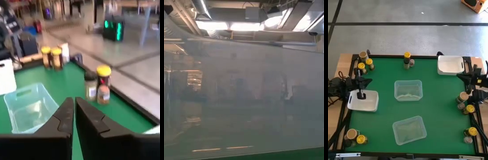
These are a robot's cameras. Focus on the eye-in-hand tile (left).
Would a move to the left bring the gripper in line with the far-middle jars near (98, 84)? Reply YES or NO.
NO
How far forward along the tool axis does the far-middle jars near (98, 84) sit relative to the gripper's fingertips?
38.0 centimeters
